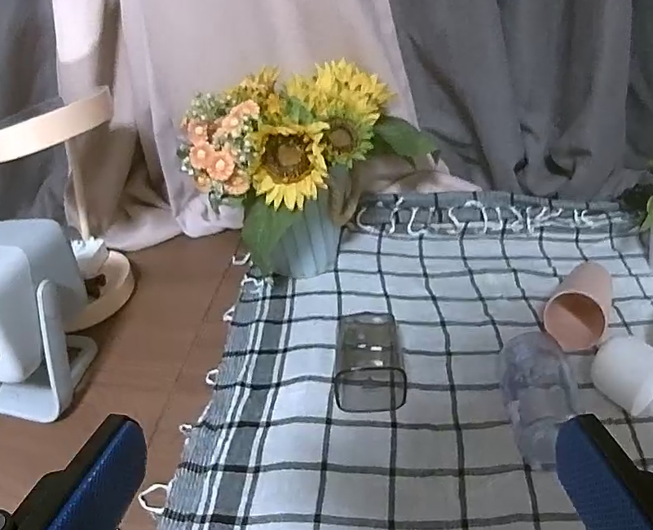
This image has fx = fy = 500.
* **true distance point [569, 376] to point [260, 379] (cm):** 30.6
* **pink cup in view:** Yes
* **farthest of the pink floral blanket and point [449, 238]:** Not found
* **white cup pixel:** [626, 375]
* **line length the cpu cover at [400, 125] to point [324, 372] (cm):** Not in frame
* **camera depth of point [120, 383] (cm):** 52.5
